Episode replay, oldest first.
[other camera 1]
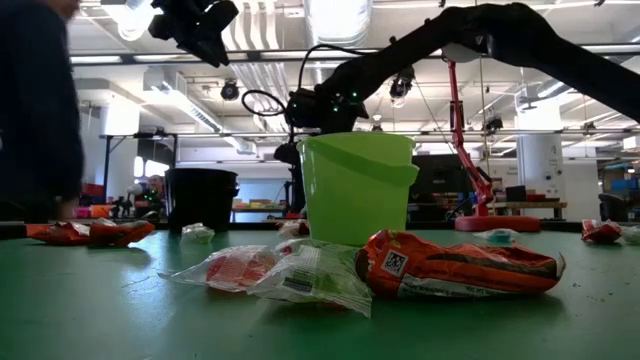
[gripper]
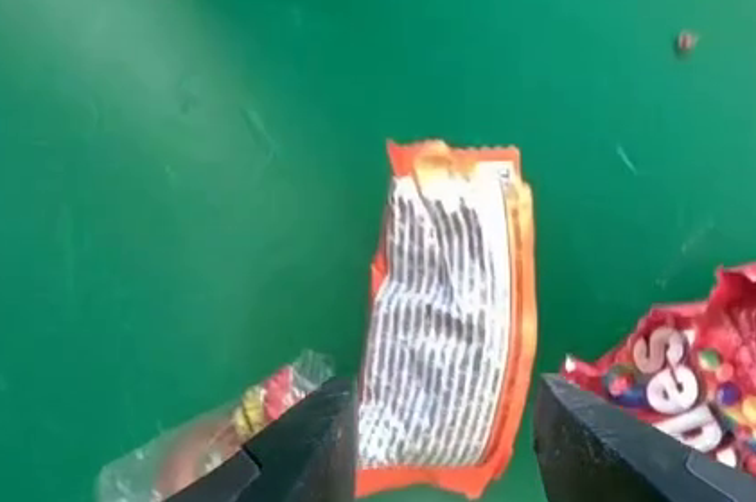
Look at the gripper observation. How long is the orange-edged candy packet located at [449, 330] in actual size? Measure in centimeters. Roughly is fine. 8 cm
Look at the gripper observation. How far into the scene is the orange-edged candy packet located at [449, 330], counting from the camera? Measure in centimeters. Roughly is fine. 12 cm
